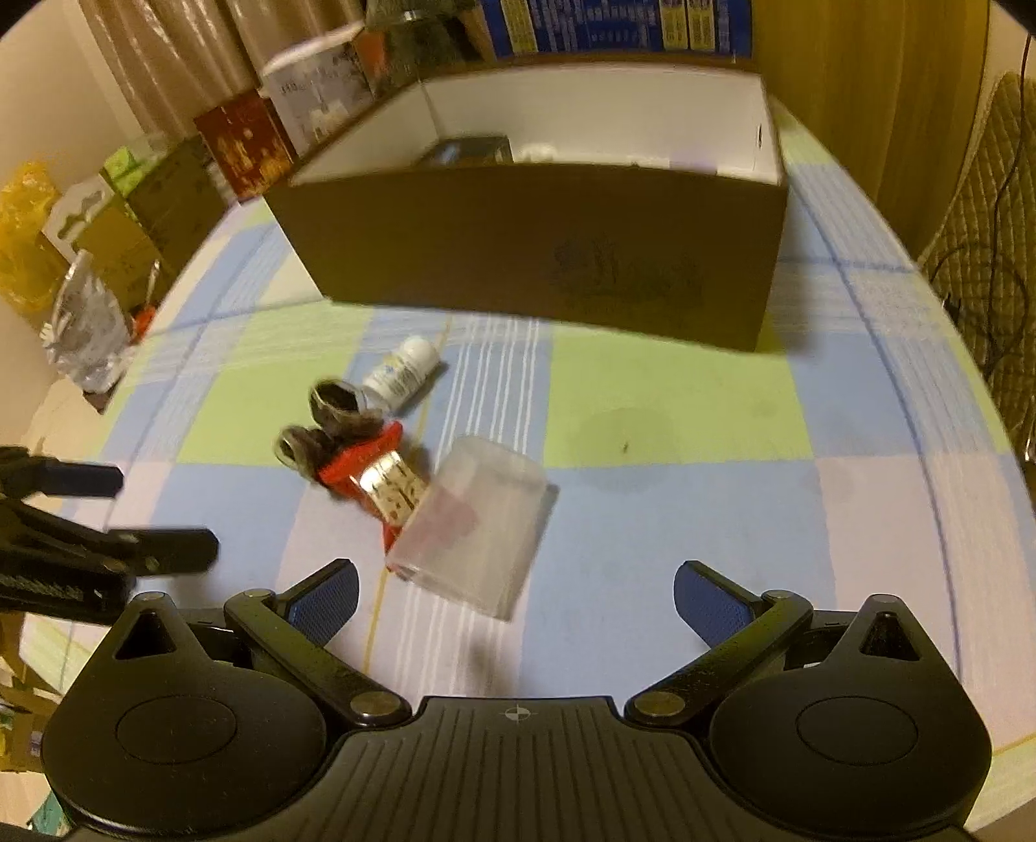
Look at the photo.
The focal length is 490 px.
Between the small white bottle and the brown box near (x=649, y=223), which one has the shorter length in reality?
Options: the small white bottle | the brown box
the small white bottle
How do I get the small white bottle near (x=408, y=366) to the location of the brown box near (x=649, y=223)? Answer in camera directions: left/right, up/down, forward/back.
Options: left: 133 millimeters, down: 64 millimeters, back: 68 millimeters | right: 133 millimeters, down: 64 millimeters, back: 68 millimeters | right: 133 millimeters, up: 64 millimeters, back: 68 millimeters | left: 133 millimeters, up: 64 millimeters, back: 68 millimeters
right: 133 millimeters, up: 64 millimeters, back: 68 millimeters
